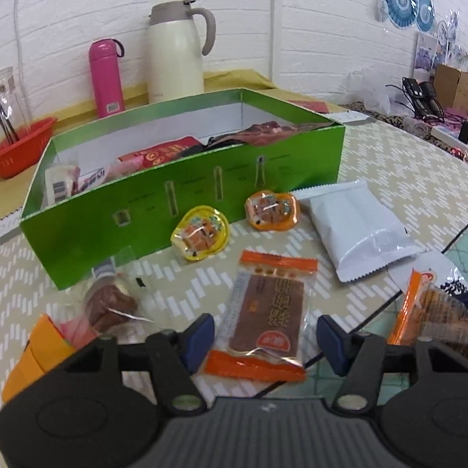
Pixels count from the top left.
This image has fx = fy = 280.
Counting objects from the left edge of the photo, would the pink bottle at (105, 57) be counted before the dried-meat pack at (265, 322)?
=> yes
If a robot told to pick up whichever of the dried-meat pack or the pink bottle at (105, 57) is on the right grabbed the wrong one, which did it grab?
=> the pink bottle
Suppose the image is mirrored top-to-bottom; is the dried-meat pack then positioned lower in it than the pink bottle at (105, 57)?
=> no
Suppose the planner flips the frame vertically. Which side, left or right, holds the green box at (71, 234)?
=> left
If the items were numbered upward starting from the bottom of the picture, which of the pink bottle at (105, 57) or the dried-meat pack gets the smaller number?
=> the dried-meat pack
